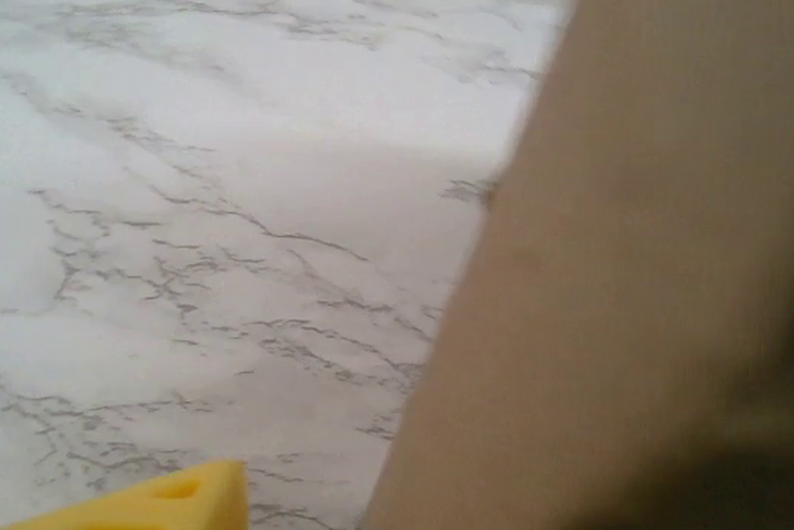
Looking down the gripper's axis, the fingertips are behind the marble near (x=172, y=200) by 13.6 centimeters.
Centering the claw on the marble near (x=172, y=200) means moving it 6.5 centimeters to the left and 0.1 centimeters up.
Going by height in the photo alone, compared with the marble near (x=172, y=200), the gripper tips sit lower.
